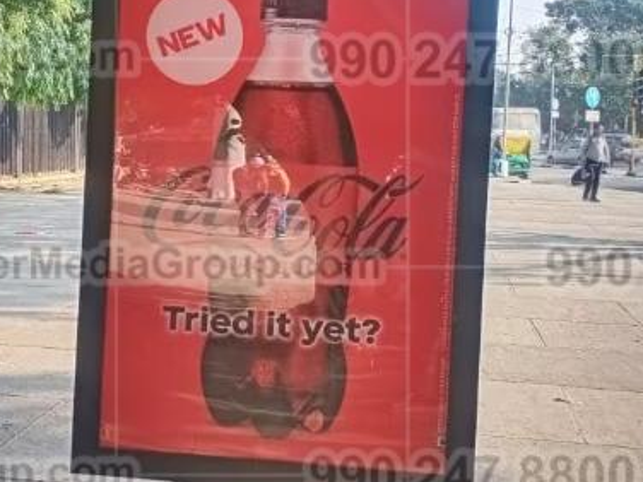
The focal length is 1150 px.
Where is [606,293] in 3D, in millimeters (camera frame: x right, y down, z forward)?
(2688, 486, 11007)

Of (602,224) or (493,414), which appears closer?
(493,414)

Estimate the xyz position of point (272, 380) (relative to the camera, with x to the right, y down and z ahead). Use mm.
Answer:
(-138, 392, 3283)

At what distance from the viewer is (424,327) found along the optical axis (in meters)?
3.25

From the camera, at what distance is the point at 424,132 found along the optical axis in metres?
3.18

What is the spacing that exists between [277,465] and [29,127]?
25089 millimetres

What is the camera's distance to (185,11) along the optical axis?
3198 millimetres

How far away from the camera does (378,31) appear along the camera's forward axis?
3.16 meters

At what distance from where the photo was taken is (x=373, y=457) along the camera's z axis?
3.30 m

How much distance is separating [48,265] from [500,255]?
5.46 m

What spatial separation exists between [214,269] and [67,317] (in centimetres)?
552

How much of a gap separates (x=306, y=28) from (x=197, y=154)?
469 millimetres

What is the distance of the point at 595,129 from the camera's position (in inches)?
1144

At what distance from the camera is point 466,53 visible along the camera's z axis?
3.12m

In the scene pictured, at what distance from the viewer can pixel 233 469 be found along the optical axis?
3338 millimetres

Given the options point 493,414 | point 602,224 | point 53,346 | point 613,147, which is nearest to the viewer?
point 493,414

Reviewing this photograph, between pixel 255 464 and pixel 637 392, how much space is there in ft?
13.3

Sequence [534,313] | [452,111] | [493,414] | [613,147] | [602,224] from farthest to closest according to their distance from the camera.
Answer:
[613,147], [602,224], [534,313], [493,414], [452,111]

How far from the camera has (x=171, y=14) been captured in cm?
320

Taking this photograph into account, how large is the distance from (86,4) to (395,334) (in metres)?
22.3

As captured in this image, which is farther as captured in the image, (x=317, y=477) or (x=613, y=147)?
(x=613, y=147)

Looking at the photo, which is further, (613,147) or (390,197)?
(613,147)

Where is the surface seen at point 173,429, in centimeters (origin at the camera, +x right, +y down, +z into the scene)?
(-43, 54, 335)
